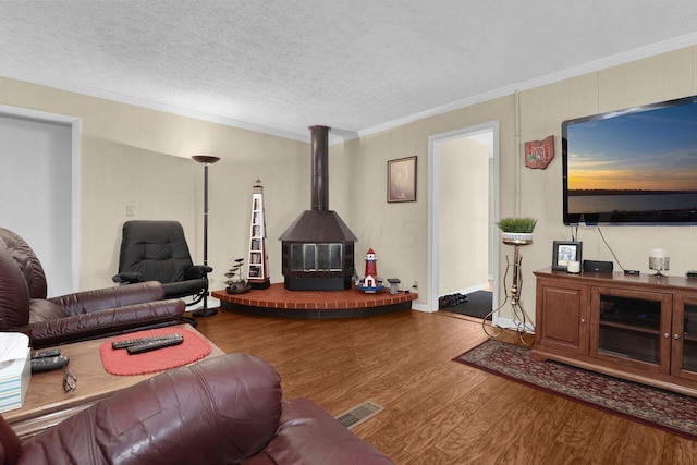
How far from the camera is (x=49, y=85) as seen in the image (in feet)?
10.5

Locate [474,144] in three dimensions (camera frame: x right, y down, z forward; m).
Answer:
(1.90, -1.33, 5.10)

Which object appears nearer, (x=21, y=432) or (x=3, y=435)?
(x=3, y=435)

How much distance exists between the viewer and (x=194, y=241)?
416cm

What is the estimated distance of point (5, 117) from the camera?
3.18 metres

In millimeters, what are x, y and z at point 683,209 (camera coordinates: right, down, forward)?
(2393, -163, 2418)

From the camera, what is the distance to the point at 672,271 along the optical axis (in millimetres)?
2484

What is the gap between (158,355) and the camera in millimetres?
1201

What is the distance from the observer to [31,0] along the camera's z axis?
212cm

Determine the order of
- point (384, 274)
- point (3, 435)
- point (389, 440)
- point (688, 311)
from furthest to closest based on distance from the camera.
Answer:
point (384, 274)
point (688, 311)
point (389, 440)
point (3, 435)

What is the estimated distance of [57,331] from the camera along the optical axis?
4.53 feet

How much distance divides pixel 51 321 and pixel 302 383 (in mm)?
1381

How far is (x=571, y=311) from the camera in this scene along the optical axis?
2.45 metres

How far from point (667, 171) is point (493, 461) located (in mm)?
2421

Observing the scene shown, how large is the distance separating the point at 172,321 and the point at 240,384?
121 centimetres

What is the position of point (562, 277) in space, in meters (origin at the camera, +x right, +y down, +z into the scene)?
(1.57, 0.33, 2.48)

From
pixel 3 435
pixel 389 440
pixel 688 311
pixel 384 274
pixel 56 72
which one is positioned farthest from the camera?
pixel 384 274

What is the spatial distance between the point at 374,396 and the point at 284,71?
2734 mm

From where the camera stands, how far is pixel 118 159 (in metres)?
3.60

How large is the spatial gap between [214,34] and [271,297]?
104 inches

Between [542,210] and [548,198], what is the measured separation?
0.12 meters

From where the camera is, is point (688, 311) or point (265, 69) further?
point (265, 69)

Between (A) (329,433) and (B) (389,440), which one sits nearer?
(A) (329,433)
